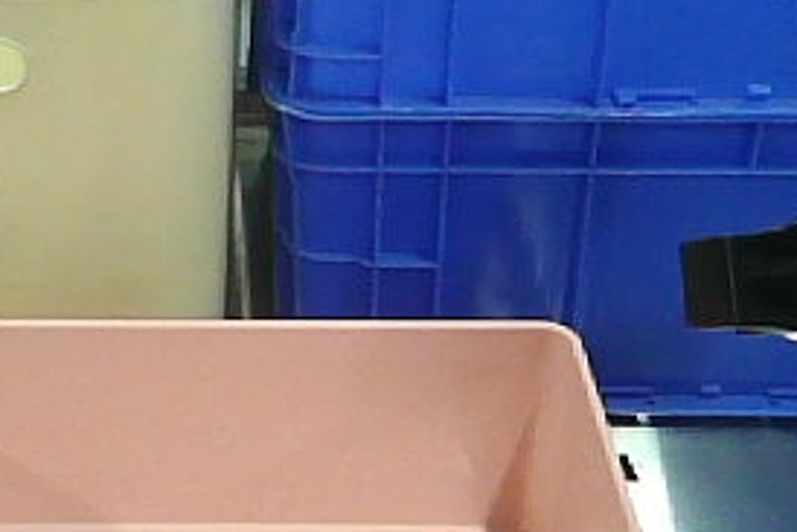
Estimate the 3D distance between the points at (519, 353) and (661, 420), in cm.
13.7
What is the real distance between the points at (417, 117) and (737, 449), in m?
0.229
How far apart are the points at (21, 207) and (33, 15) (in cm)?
9.1
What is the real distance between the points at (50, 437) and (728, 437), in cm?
31.9
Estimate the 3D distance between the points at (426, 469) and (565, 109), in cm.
16.4
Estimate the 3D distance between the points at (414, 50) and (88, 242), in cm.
16.4
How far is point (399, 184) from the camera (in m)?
0.638
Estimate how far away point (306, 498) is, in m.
0.613
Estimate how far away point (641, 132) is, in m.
0.622
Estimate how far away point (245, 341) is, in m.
0.584
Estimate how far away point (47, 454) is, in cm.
60.6
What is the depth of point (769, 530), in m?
0.623
